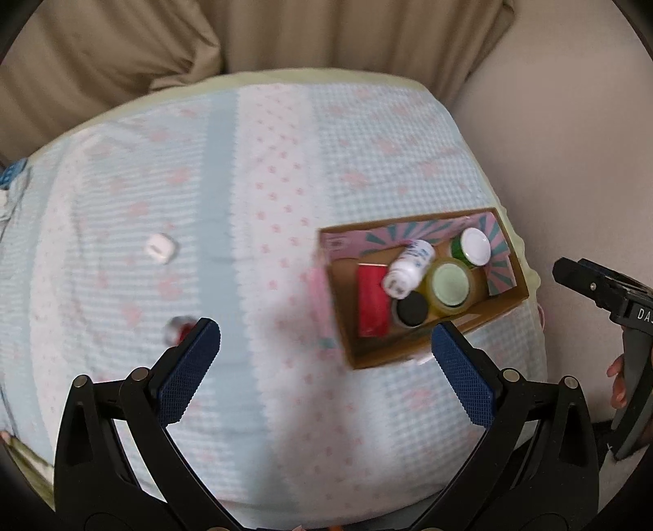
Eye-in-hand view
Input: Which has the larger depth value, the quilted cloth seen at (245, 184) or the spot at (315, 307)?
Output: the quilted cloth seen at (245, 184)
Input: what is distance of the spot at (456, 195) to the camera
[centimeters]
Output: 43.7 cm
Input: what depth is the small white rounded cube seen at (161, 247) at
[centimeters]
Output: 33.5 cm
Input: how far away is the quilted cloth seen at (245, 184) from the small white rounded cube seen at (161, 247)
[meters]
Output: 0.174 m
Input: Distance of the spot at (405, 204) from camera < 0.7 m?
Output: yes
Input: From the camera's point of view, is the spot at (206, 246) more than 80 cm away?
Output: no
